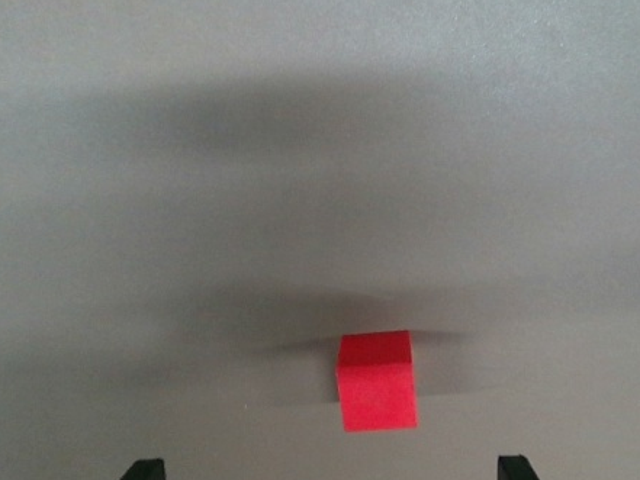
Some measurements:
What's the as-the-crow-flies distance from the point at (479, 105) to the point at (108, 456) in inches?
Answer: 10.7
What's the as-the-crow-flies distance from the point at (385, 10) to the point at (472, 96) in inches?
Answer: 2.0
What's the as-the-crow-flies distance from the point at (618, 23) to the point at (634, 216) in inches?
Answer: 3.4
How far is the point at (479, 105) from me, looking through this camera in inches?
Answer: 9.7
the depth at the point at (472, 96) in inches?
Answer: 9.6
